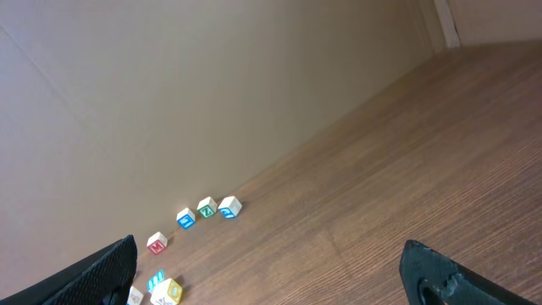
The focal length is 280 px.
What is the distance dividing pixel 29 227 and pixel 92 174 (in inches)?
7.11

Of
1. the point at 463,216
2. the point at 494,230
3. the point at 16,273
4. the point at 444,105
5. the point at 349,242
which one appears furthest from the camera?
the point at 16,273

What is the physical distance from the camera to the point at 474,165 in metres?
0.325

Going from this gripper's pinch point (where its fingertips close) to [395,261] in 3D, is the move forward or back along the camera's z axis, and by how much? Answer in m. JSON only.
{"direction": "forward", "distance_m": 0.185}

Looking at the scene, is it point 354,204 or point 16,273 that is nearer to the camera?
point 354,204

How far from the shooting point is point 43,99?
528 millimetres

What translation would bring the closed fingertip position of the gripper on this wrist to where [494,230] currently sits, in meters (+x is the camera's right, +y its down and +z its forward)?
(0.208, 0.038, 0.156)

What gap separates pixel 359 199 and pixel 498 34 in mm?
476

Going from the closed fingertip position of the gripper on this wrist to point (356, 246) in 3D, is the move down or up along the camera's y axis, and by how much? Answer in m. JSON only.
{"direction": "down", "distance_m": 0.077}

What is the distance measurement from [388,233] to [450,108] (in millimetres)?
265

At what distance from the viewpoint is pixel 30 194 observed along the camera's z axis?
22.41 inches

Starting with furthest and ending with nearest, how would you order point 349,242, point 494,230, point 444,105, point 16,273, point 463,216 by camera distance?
point 16,273 > point 444,105 > point 349,242 > point 463,216 > point 494,230

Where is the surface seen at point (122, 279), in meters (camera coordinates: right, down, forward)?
(-0.046, 0.040, 0.086)

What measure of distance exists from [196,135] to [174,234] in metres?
0.235

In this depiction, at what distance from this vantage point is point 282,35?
0.583 metres

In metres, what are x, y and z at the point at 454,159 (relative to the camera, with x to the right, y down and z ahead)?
(0.239, 0.010, 0.350)

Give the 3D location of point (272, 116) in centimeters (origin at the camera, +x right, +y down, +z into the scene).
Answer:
(0.9, -8.0, 62.5)

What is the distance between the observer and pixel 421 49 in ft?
2.131

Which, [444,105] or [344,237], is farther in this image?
[444,105]

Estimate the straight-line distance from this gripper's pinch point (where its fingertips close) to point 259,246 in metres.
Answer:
0.348

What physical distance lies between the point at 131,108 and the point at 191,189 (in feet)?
0.709

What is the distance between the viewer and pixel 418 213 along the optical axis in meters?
0.314

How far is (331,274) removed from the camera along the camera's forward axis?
0.310 meters

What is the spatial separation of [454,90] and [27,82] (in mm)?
792

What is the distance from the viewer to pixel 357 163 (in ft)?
1.531

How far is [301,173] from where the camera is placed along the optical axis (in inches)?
21.48
